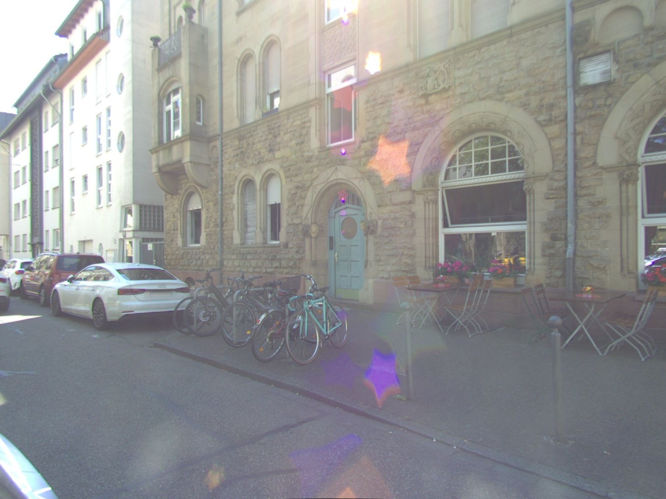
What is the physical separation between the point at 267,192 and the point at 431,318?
6.55 metres

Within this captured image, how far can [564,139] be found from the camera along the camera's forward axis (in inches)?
268

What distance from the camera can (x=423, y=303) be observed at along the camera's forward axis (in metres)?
8.59

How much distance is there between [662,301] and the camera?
5.93 meters

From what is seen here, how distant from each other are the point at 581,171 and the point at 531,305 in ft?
7.55

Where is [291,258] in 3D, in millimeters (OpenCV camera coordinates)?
(-1140, 232, 11603)

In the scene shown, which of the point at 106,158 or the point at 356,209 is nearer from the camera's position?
the point at 356,209

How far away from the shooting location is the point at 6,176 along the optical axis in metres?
40.0

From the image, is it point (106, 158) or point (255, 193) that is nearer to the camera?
point (255, 193)

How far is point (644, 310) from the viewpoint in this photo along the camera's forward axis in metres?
6.07

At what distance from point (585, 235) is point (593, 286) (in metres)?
0.79

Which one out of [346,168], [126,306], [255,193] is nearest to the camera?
[126,306]

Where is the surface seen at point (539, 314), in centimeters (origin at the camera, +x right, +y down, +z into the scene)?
(319, 97, 637)

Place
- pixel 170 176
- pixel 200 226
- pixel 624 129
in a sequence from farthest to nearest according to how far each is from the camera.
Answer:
1. pixel 200 226
2. pixel 170 176
3. pixel 624 129

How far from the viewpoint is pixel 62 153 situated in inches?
1077

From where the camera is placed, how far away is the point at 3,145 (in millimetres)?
39115

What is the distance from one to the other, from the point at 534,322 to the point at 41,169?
3529cm

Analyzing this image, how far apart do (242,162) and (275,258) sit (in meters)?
3.40

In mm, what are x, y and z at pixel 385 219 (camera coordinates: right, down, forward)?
(1182, -668, 9374)

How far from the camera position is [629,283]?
6244 millimetres

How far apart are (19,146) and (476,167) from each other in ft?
141

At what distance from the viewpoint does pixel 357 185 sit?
9.98m
